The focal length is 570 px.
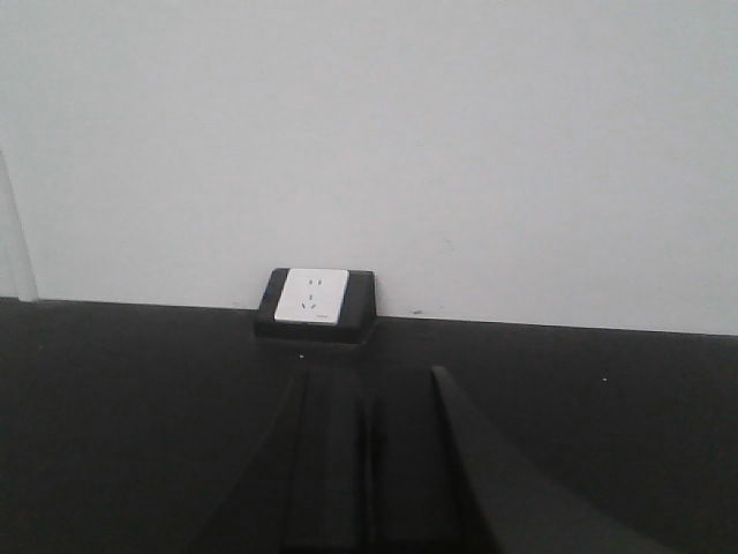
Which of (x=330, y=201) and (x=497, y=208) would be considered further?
(x=330, y=201)

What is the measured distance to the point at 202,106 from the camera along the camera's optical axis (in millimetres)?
731

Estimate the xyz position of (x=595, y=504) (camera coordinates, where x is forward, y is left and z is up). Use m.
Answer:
(0.446, -0.175, -0.191)

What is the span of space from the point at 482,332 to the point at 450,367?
0.094 metres

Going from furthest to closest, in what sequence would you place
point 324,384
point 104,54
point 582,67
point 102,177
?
point 102,177 → point 104,54 → point 582,67 → point 324,384

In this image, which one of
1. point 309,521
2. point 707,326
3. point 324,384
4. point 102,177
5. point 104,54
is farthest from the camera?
point 102,177

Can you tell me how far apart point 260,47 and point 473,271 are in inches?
14.99

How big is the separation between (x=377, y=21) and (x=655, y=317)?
48.0 cm

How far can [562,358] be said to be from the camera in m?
0.644

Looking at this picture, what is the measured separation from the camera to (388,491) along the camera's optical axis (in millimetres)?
82

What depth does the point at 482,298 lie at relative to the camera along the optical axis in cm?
73.3

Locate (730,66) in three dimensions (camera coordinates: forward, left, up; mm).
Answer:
(585, -368, 198)

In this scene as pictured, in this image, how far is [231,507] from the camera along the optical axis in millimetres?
77

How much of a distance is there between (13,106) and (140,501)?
0.608m

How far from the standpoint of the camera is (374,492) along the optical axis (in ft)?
0.273

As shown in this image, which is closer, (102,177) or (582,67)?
(582,67)

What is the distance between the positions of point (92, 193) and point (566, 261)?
2.131 ft

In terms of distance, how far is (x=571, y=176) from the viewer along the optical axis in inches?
25.88

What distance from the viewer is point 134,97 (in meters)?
0.748

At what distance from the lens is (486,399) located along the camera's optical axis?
0.577m

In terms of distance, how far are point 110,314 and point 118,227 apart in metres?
0.127

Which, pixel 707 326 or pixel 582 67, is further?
pixel 707 326

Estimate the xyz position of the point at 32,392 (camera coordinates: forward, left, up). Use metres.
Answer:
(0.635, 0.373, -0.148)
